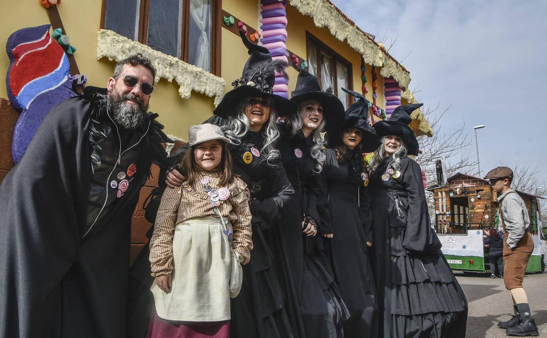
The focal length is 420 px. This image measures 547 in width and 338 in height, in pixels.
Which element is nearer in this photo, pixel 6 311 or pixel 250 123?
pixel 6 311

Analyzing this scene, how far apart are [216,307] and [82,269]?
0.81 metres

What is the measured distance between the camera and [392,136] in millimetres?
5012

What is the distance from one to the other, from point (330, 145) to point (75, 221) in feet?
9.53

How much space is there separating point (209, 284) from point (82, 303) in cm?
75

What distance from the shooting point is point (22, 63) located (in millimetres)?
2922

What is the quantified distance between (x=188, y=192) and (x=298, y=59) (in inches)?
162

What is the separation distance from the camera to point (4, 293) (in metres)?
2.14

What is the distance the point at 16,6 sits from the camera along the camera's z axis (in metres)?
2.95

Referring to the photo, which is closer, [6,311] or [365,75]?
[6,311]

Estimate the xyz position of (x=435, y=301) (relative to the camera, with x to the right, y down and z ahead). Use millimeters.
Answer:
(1625, 1327, 4227)

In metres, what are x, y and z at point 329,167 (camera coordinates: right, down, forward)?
(0.57, -0.02, 4.29)

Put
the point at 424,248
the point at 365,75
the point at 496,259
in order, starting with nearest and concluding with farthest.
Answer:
the point at 424,248, the point at 365,75, the point at 496,259

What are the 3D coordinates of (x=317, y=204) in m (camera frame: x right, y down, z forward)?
(0.42, 0.34, 4.03)

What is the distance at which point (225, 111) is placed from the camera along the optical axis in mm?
3639

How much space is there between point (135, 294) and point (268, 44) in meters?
3.70

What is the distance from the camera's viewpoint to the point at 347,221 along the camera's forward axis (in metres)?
4.21

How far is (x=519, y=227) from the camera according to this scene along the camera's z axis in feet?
19.0

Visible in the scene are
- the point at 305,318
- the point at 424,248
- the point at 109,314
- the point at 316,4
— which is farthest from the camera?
the point at 316,4

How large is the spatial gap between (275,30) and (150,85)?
2.95 metres

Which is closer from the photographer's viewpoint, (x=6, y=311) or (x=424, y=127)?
(x=6, y=311)

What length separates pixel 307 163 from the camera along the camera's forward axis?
3.97m

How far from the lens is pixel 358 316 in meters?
3.93
